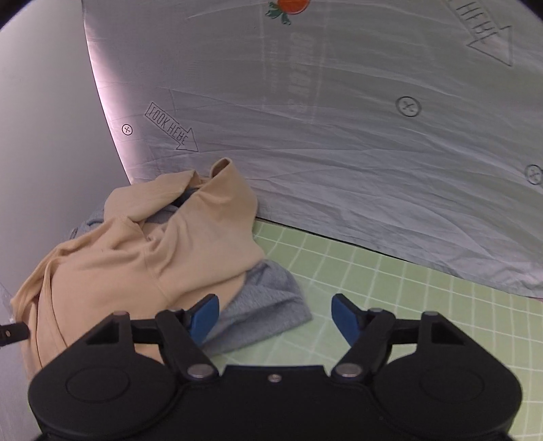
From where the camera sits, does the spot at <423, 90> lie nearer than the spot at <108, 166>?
Yep
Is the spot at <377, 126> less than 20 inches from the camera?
Yep
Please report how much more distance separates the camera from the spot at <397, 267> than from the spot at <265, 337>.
About 2.4 inches
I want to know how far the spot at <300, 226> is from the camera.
About 15.8 inches
